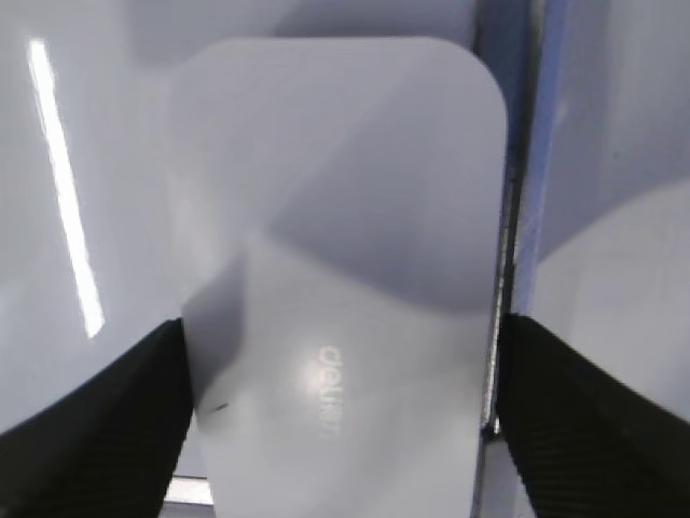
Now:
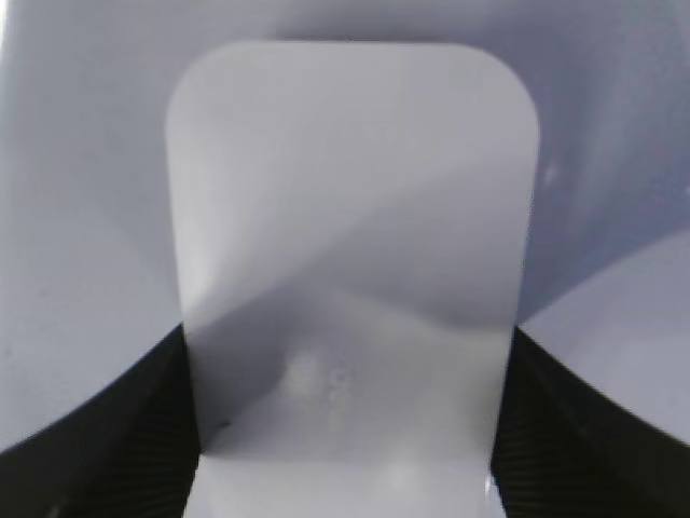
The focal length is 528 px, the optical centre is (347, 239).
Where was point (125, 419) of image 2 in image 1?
on the gripper
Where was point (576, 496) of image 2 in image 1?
on the gripper
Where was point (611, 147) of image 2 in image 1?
out of view
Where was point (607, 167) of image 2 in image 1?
out of view
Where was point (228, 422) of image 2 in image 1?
moved
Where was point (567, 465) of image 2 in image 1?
on the gripper
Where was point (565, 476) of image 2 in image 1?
on the gripper
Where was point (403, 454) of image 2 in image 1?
out of view
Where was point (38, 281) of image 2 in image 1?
out of view
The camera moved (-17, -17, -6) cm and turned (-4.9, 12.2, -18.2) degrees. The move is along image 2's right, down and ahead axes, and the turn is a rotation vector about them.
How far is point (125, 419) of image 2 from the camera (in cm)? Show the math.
In image 1: it moves with the camera, so can't triangulate
Depth by eye: about 7.8 cm
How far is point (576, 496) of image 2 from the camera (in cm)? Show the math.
In image 1: it moves with the camera, so can't triangulate
Depth by eye: about 7.3 cm
